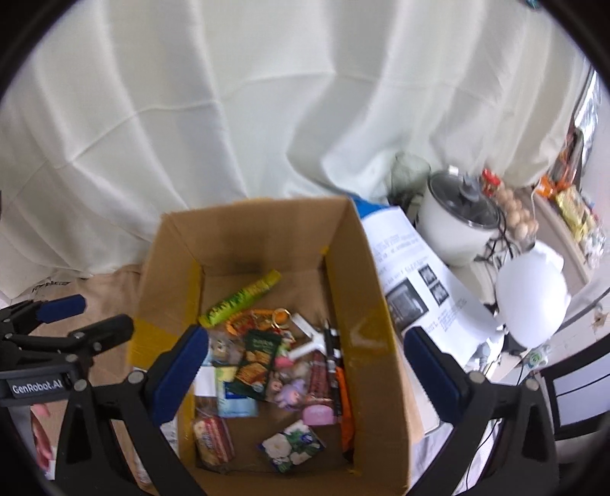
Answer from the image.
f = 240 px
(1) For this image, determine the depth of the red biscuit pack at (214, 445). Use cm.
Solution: 22.0 centimeters from the camera.
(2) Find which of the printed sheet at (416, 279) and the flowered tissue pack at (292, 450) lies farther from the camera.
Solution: It's the printed sheet.
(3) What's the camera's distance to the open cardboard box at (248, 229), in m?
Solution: It's roughly 0.313 meters from the lens.
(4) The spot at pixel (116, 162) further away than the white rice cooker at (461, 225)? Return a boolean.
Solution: False
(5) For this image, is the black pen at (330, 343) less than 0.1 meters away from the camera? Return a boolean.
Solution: False
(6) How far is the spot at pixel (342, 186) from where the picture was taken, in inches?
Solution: Looks like 17.0 inches.
